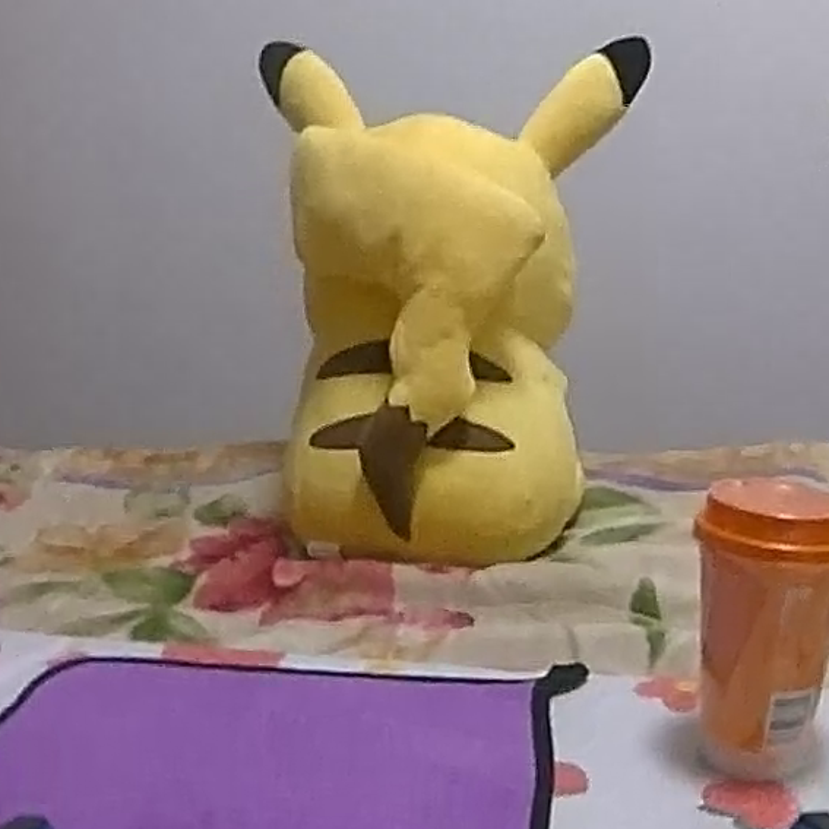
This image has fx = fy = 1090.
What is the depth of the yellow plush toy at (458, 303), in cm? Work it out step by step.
Real size ≈ 35.3 cm
Opposite edges: (456, 119), (461, 564)
Apparent size = √((461 − 456)² + (564 − 119)²) = 445 px
Depth = focal length × real size / apparent size = 1090 × 35.3 / 445 = 86.5 cm
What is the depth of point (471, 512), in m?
0.809
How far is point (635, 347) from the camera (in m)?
1.772
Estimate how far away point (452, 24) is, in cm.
162.5
